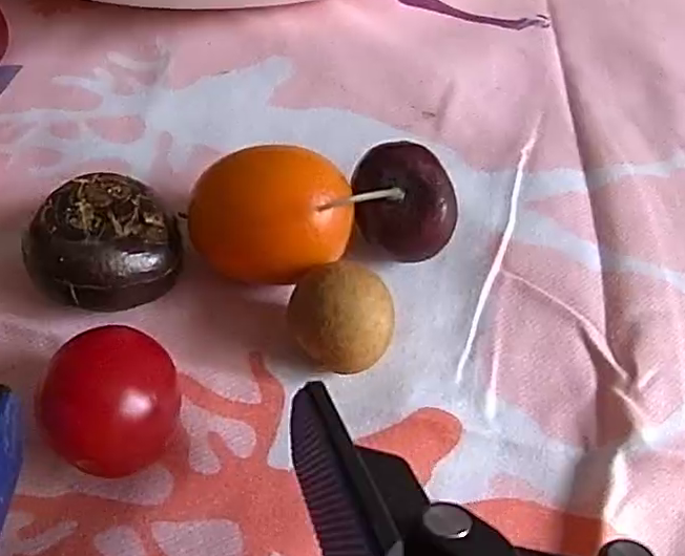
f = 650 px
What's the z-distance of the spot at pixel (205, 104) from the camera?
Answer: 8.0 in.
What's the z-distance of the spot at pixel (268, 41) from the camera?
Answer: 8.8 in.
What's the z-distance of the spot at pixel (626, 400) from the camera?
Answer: 6.1 in.
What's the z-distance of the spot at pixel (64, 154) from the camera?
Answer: 7.3 in.
